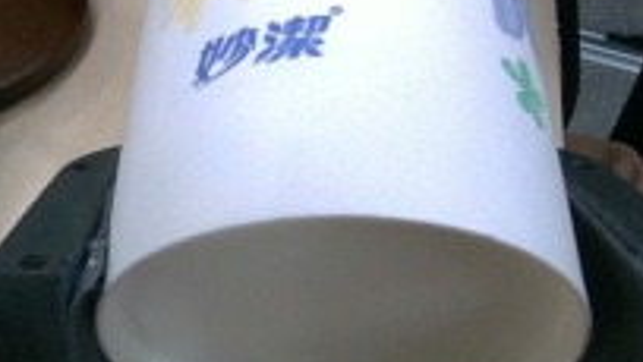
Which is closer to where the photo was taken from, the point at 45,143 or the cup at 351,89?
cup at 351,89

